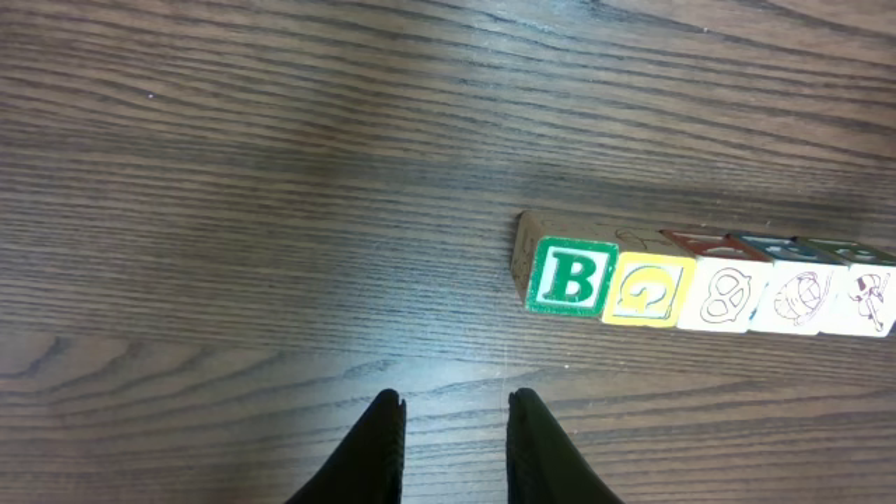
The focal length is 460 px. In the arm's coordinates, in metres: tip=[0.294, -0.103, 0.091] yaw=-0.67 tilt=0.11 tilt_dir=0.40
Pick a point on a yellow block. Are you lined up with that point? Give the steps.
Yellow block: at (651, 279)
Spot straight below the gripper: (434, 249)
Error right in the image ~ 0.078 m
Error up in the image ~ -0.001 m
Image right, in the arm's axes = (cos(yaw), sin(yaw)) = (cos(-0.67), sin(-0.67)) = (0.784, -0.621)
Image up, in the arm's axes = (-sin(yaw), cos(yaw)) = (0.621, 0.784)
Move = error right * image right + error up * image up = 0.078 * (0.784, -0.621) + (-0.001) * (0.621, 0.784) = (0.061, -0.049) m
Goal = tip + move = (0.294, -0.103) + (0.061, -0.049) = (0.355, -0.152) m
Distance to move = sqrt(0.061**2 + (-0.049)**2) = 0.078 m
Lined up (within 0.02 m)? 0.078 >= 0.02, so no
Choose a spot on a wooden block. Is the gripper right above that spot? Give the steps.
Wooden block: at (732, 272)
Spot straight below the gripper: (434, 249)
Error right in the image ~ 0.108 m
Error up in the image ~ 0.002 m
Image right, in the arm's axes = (cos(yaw), sin(yaw)) = (cos(-0.67), sin(-0.67)) = (0.784, -0.621)
Image up, in the arm's axes = (-sin(yaw), cos(yaw)) = (0.621, 0.784)
Move = error right * image right + error up * image up = 0.108 * (0.784, -0.621) + 0.002 * (0.621, 0.784) = (0.086, -0.066) m
Goal = tip + move = (0.294, -0.103) + (0.086, -0.066) = (0.380, -0.169) m
Distance to move = sqrt(0.086**2 + (-0.066)**2) = 0.108 m
Lined up (within 0.02 m)? 0.108 >= 0.02, so no
